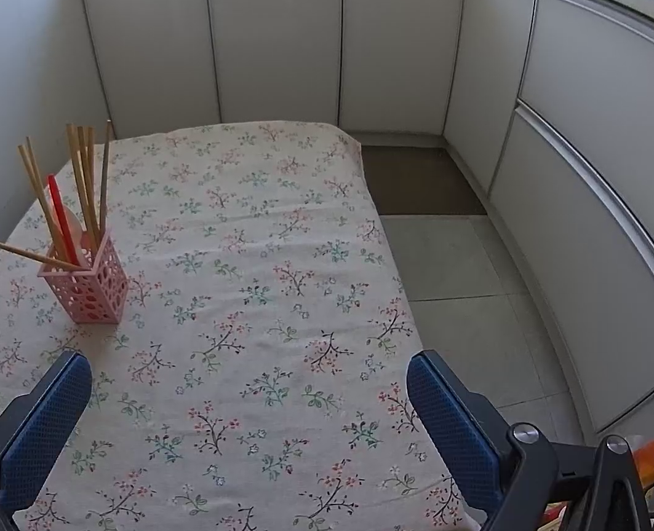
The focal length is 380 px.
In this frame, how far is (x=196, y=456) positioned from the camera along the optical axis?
329 mm

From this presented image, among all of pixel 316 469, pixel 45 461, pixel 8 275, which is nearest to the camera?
pixel 45 461

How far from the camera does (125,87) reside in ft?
3.39

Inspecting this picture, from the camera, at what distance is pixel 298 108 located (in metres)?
1.20

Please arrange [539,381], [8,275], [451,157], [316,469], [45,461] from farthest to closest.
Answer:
1. [451,157]
2. [539,381]
3. [8,275]
4. [316,469]
5. [45,461]

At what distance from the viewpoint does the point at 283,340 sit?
1.426 feet

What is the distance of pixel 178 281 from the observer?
0.48 meters

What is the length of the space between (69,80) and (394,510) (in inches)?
47.91

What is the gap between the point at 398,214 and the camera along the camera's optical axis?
3.698 ft

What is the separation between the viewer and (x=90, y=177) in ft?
1.18

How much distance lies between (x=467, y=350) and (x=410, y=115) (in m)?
0.85

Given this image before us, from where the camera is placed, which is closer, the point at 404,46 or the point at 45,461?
the point at 45,461

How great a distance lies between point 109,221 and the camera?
548mm

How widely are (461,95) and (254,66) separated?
696 millimetres

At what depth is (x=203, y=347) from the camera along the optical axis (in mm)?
416

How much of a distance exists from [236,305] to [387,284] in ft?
0.65

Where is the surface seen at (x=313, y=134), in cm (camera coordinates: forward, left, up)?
(75.7, 2.2, 27.3)

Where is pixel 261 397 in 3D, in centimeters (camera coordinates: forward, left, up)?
(38.3, 6.6, -14.3)

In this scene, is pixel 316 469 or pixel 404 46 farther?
pixel 404 46

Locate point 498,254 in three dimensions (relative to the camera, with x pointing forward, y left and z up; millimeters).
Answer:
(1045, -516, 28)

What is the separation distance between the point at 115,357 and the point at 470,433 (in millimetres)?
423

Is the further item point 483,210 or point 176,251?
point 483,210

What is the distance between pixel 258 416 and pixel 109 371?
7.15 inches
